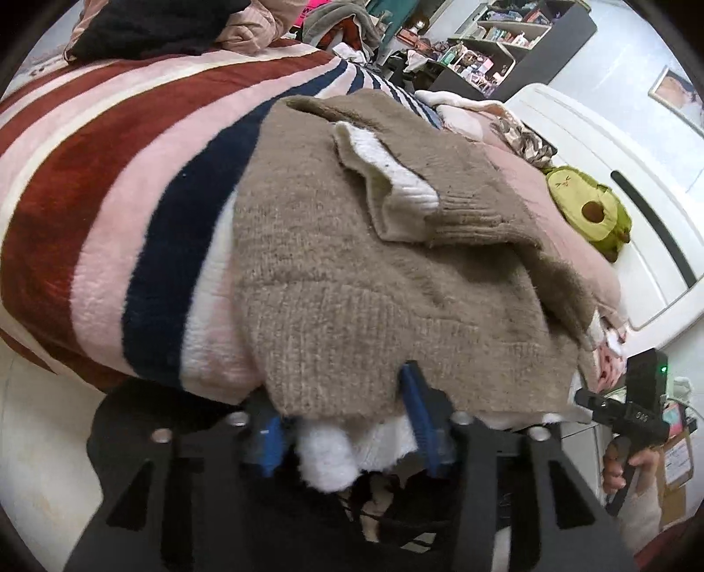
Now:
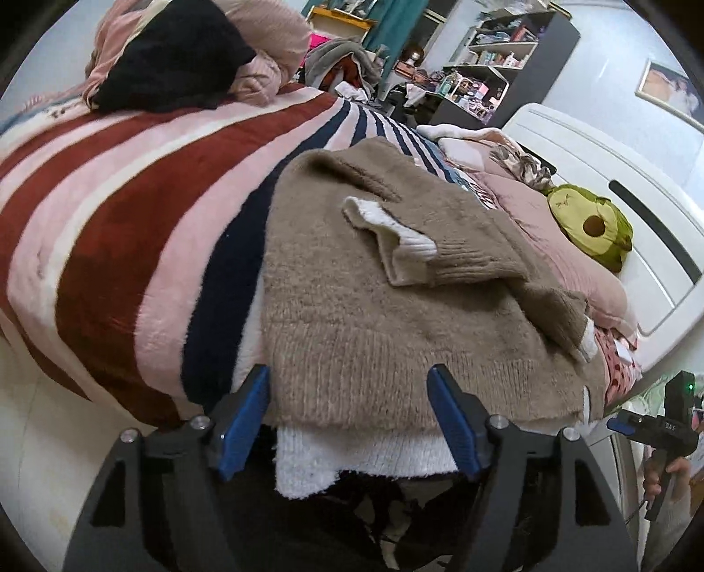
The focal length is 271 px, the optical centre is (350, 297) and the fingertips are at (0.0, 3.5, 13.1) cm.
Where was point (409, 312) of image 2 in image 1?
[414, 272]
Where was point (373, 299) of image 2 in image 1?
[367, 252]
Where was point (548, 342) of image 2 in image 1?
[553, 325]
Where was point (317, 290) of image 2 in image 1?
[296, 239]
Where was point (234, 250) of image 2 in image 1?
[190, 192]
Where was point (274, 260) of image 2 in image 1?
[244, 205]
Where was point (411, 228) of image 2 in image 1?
[411, 170]
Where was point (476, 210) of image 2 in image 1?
[485, 165]
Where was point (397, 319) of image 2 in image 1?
[398, 277]
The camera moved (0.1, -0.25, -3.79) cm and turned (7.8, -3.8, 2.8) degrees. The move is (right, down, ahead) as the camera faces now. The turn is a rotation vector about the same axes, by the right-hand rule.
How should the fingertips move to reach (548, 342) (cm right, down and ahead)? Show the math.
Match in image 1: (553, 325)
Lens distortion: large, but it mostly cancels out here
With the camera's turn undone = (553, 325) rotated by (-7.8, 3.8, -2.8) degrees = (590, 354)
Shift in x = 590 - 548 = 42 px
Pixels from centre = 590 - 350 = 240 px
Depth = (focal length * move right - pixels from centre * move ahead) / shift = (271 * 0.1 - 240 * (-3.79)) / 42 = (27.1 - (-909.6)) / 42 = 936.7 / 42 = 22.3 cm
Right of the camera: about 20.6 cm
Down from the camera: about 4.7 cm
Offset = (right, down, depth) - fingertips = (20.6, 4.7, 22.3) - (0.0, 3.5, 13.1) = (20.6, 1.2, 9.2) cm
Between the fingers? no
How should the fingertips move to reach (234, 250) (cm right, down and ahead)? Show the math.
Match in image 1: (190, 192)
Lens distortion: too large to triangulate
Depth by eye: about 15.3 cm
Right of the camera: about -7.1 cm
Down from the camera: about -2.9 cm
Offset = (right, down, depth) - fingertips = (-7.1, -2.9, 15.3) - (0.0, 3.5, 13.1) = (-7.1, -6.4, 2.2) cm
Between the fingers? no
